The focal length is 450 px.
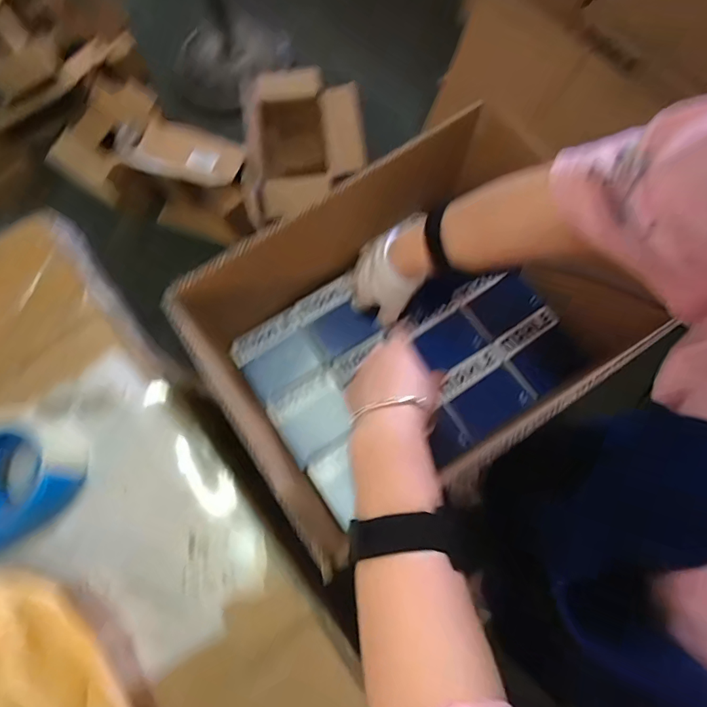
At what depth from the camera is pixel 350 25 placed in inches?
53.38

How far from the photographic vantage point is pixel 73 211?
1489 millimetres

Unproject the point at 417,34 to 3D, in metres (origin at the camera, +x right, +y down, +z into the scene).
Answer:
(0.186, -0.934, 1.314)

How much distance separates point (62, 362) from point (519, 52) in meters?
1.21

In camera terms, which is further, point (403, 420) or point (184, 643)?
point (184, 643)

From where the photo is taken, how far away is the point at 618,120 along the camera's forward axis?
1178mm

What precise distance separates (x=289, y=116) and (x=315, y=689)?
1.32 meters

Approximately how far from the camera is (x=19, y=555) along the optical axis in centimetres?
43.4

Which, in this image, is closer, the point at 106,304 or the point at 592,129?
the point at 106,304

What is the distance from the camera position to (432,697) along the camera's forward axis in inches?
8.20

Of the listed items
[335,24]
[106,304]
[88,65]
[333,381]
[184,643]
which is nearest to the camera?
[184,643]

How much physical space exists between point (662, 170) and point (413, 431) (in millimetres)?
208

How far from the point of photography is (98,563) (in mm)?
448

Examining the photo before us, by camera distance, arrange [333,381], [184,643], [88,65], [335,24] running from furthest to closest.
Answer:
1. [335,24]
2. [88,65]
3. [333,381]
4. [184,643]

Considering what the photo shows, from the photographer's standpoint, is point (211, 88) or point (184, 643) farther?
point (211, 88)

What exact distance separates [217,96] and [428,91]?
0.71 metres

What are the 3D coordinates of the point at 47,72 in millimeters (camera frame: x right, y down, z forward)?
(-872, -801, 1285)

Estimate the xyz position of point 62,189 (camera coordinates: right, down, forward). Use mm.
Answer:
(-918, -519, 1424)

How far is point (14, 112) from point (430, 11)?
3.968ft

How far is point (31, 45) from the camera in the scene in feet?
4.07

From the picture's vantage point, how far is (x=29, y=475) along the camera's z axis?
1.424ft

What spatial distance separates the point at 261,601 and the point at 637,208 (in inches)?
17.52

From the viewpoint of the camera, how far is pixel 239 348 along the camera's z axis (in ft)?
2.02
